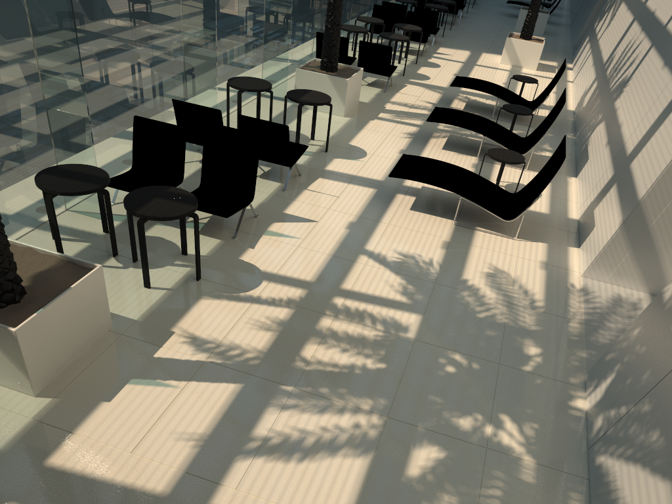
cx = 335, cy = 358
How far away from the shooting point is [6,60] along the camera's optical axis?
17.4ft

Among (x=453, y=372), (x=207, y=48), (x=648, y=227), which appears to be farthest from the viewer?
(x=207, y=48)

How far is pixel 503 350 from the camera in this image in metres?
5.58

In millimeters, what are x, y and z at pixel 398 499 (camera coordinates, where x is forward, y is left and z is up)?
(4074, -446, -1001)

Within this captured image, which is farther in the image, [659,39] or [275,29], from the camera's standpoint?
[275,29]

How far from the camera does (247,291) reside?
19.2 feet

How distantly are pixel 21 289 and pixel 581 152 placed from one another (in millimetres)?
9332

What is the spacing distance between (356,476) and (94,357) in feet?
7.98

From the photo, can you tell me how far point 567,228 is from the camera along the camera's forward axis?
7.94m

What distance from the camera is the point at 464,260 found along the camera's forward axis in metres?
6.89

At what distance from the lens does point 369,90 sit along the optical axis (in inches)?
474

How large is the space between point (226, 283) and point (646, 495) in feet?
13.7

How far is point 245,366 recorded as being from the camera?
496 centimetres

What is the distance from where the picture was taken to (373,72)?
12056 mm

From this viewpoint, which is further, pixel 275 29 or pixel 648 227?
pixel 275 29

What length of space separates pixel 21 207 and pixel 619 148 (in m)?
7.57

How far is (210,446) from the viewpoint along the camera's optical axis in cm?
424

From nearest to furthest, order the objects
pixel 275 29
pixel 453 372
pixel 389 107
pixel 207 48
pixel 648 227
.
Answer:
pixel 453 372 → pixel 648 227 → pixel 207 48 → pixel 275 29 → pixel 389 107

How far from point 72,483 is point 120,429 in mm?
540

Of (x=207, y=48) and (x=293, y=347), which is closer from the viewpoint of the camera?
(x=293, y=347)

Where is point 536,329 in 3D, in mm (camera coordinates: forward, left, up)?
(5925, -2076, 297)

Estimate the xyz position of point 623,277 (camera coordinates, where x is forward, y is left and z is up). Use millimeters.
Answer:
(6761, -3393, 960)

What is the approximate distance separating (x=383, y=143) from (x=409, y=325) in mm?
5181
